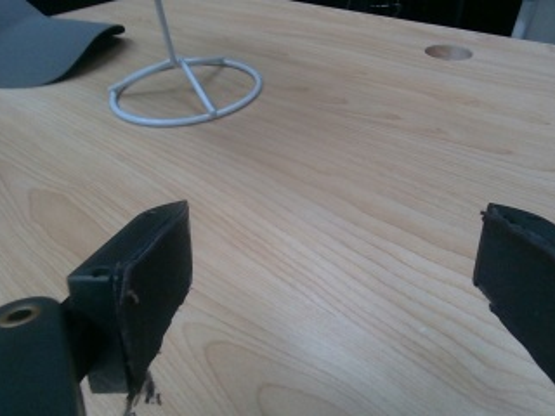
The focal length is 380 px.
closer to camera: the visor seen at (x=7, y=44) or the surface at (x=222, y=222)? The surface at (x=222, y=222)
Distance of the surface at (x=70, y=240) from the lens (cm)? ~21.5 cm
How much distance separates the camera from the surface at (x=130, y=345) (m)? ~0.068 m
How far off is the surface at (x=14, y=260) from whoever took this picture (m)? ~0.207 m
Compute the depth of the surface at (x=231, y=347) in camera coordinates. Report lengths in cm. ~16.0 cm
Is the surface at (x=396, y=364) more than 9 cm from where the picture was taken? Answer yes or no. Yes
